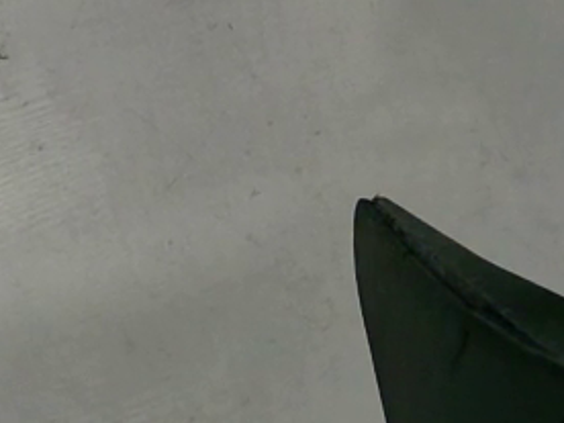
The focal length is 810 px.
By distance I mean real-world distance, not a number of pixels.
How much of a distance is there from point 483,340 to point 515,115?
34.4cm

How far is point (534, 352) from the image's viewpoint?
0.276ft

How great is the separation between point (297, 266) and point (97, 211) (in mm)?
95

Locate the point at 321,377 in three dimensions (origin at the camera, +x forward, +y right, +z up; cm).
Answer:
(37.9, 1.7, -7.4)

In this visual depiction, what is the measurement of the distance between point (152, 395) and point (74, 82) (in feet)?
0.462

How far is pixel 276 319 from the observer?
37.3 centimetres

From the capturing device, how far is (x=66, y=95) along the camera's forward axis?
1.139 feet

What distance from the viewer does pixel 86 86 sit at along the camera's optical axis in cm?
35.0

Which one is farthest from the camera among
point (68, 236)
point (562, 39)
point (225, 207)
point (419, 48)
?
point (562, 39)

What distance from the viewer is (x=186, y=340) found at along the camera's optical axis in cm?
36.0

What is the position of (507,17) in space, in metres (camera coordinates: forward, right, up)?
(0.422, 0.116, 0.100)

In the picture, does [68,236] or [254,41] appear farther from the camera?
[254,41]

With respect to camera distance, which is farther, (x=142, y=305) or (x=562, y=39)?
(x=562, y=39)

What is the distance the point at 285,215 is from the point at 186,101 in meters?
0.069

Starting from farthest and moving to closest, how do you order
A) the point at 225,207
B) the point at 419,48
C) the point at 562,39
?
1. the point at 562,39
2. the point at 419,48
3. the point at 225,207

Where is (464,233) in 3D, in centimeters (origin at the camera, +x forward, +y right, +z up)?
(40.6, 8.7, -1.0)

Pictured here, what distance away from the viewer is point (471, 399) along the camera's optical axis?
0.099m

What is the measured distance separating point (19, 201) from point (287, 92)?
5.26 inches

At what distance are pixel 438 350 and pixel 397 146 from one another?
294mm

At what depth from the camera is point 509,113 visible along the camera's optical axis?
418 millimetres

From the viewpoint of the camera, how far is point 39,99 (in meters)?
0.343

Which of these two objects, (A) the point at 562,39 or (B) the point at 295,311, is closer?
(B) the point at 295,311

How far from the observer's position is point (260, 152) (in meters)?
0.375
